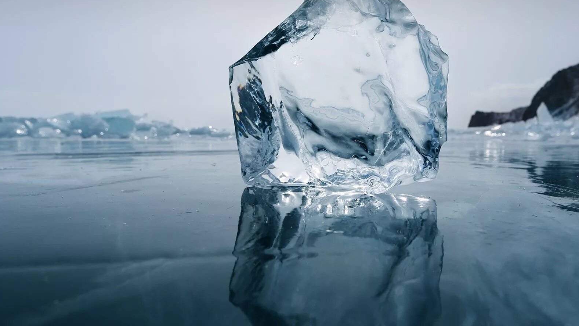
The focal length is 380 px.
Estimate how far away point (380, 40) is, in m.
0.64
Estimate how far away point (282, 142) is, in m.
0.69
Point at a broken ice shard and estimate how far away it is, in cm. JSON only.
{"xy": [342, 95], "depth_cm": 64.4}
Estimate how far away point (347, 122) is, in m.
0.65
